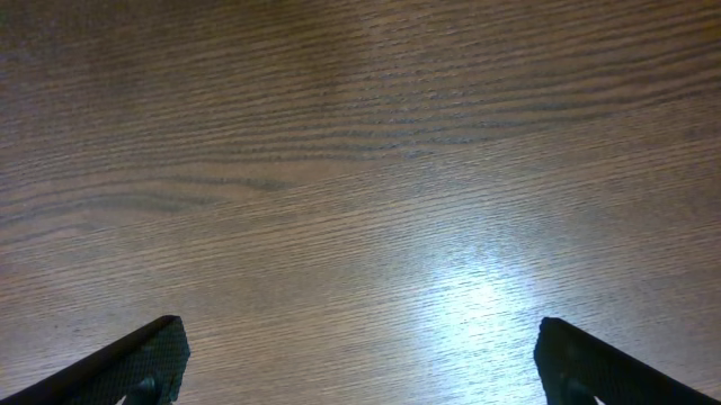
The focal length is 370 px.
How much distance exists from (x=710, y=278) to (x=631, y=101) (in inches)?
4.76

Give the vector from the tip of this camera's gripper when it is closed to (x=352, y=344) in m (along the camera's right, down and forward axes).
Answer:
(-0.003, 0.048, 0.116)

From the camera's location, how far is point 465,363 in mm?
218

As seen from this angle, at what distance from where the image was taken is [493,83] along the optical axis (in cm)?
17.5

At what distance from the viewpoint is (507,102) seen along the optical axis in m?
0.18

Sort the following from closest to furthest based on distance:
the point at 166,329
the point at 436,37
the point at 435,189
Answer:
the point at 166,329 → the point at 436,37 → the point at 435,189

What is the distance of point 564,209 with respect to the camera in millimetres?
195

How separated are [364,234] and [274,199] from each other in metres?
0.05

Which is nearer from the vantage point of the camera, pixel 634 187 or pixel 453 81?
pixel 453 81

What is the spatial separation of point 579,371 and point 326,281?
13.8cm

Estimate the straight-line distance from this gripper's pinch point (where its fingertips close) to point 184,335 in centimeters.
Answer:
4.5

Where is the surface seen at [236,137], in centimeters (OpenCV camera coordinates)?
(-5.8, -3.0, 17.5)

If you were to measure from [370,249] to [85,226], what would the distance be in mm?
145

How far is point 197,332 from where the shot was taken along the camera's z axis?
203 mm

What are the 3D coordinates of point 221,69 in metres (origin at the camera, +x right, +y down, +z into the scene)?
(-0.062, -0.060, 0.166)

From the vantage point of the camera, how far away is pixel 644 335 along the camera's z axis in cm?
22.0

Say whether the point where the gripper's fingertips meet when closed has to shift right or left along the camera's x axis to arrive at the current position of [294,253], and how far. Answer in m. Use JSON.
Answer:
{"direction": "left", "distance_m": 0.033}

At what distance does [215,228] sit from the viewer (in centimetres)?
18.7

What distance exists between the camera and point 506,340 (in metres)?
0.21

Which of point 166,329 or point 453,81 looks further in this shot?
point 453,81

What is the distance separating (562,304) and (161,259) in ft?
0.73

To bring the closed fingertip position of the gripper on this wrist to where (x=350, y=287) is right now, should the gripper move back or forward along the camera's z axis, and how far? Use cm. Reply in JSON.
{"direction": "forward", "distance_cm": 10.6}

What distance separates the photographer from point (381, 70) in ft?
0.56

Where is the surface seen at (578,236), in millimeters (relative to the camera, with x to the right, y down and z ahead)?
(122, 20, 199)

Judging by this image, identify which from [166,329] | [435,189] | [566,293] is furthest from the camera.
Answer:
[566,293]

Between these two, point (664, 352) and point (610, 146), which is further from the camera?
point (664, 352)

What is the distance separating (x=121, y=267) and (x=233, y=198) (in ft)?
0.23
